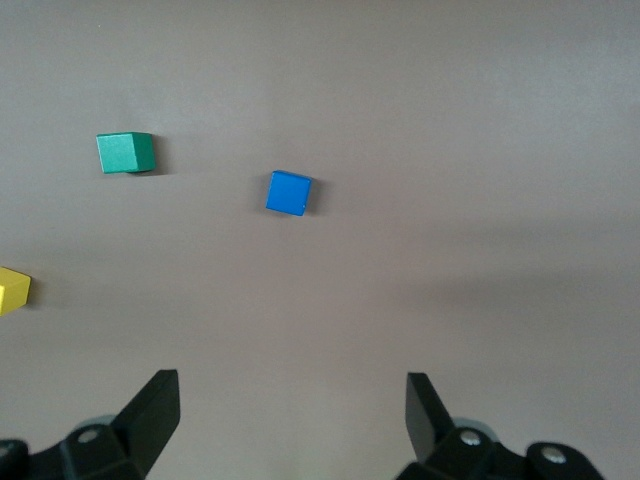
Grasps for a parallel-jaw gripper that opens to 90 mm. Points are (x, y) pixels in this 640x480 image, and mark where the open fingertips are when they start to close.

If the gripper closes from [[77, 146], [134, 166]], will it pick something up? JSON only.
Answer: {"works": false, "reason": "finger_hits_object"}

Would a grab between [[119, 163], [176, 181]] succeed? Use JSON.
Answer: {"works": false, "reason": "finger_hits_object"}

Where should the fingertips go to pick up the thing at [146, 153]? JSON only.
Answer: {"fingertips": [[128, 119], [131, 185]]}

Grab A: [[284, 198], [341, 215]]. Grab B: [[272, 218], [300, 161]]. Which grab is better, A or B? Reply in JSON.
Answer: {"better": "B", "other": "finger_hits_object"}

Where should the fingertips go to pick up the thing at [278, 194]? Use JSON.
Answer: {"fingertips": [[265, 185], [317, 197]]}

